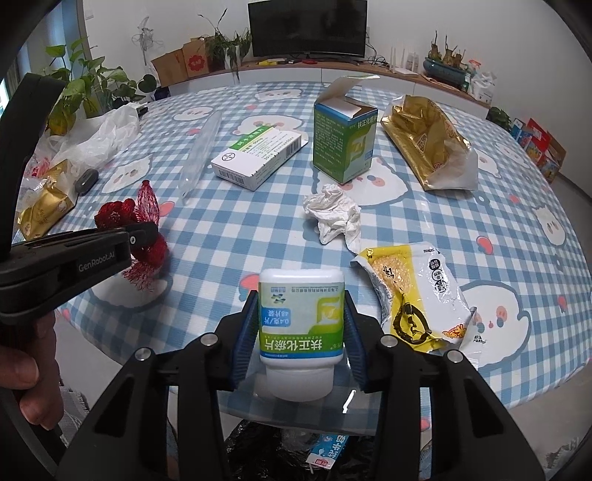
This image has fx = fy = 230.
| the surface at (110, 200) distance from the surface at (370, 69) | 1.398 m |
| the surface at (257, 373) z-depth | 0.128 m |
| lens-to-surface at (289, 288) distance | 0.097 m |
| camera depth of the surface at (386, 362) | 0.066 m |
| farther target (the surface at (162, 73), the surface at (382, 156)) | The surface at (162, 73) |
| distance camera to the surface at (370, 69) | 1.015 m |
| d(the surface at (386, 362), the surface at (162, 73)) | 1.840 m |
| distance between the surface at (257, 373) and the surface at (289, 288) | 0.076 m |
